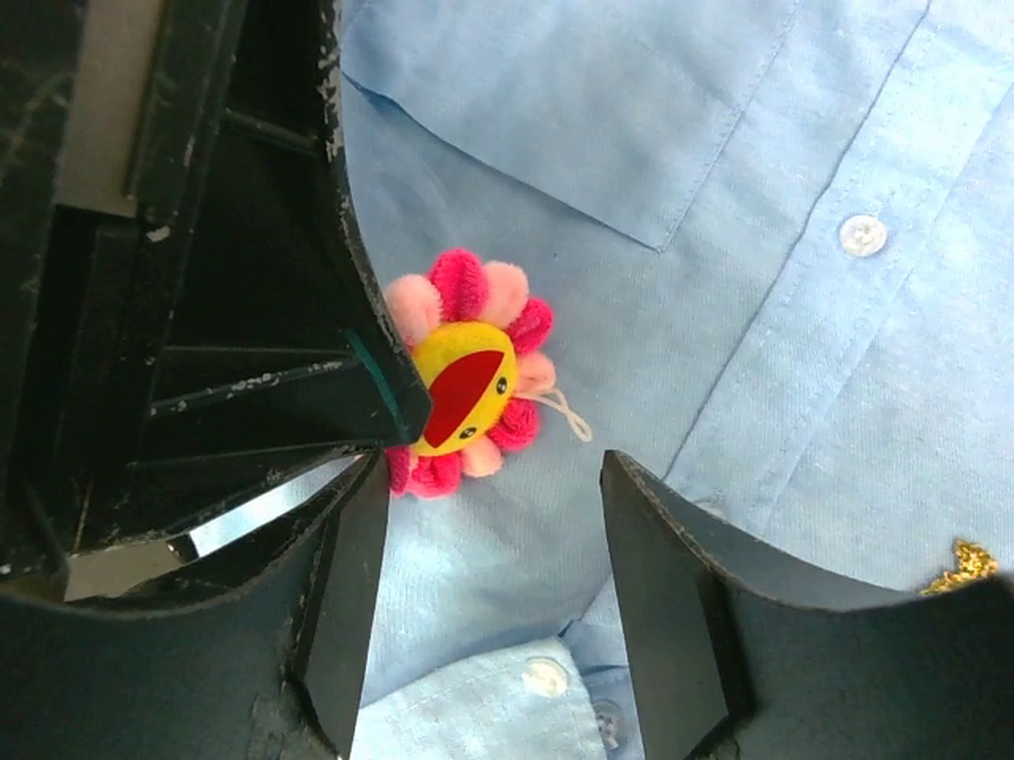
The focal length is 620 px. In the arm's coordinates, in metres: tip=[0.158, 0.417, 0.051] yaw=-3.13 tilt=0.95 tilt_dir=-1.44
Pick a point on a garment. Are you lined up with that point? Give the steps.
Garment: pixel (674, 159)
Going straight down, the gripper lands at: (514, 461)
Gap right in the image ≈ 0.047 m
Gap up in the image ≈ 0.084 m
Image right, in the arm's axes = (cos(yaw), sin(yaw)) = (cos(-3.13), sin(-3.13)) = (-1.000, -0.012)
Image up, in the arm's axes = (-sin(yaw), cos(yaw)) = (0.012, -1.000)
Move = gap right × image right + gap up × image up = 0.047 × (-1.000, -0.012) + 0.084 × (0.012, -1.000) = (-0.046, -0.085) m
Goal = tip + move = (0.158, 0.417) + (-0.046, -0.085) = (0.112, 0.332) m
Length of the move = √((-0.046)² + (-0.085)²) = 0.097 m
Lined up (within 0.02 m)? 0.097 ≥ 0.02, so no
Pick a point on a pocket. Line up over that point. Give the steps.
Pocket: pixel (607, 103)
Going straight down, the gripper lands at: (514, 461)
Gap right in the image ≈ 0.028 m
Gap up in the image ≈ 0.104 m
Image right, in the arm's axes = (cos(yaw), sin(yaw)) = (cos(-3.13), sin(-3.13)) = (-1.000, -0.012)
Image up, in the arm's axes = (-sin(yaw), cos(yaw)) = (0.012, -1.000)
Move = gap right × image right + gap up × image up = 0.028 × (-1.000, -0.012) + 0.104 × (0.012, -1.000) = (-0.027, -0.104) m
Goal = tip + move = (0.158, 0.417) + (-0.027, -0.104) = (0.131, 0.313) m
Length of the move = √((-0.027)² + (-0.104)²) = 0.107 m
Already lined up (within 0.02 m)? 0.107 ≥ 0.02, so no
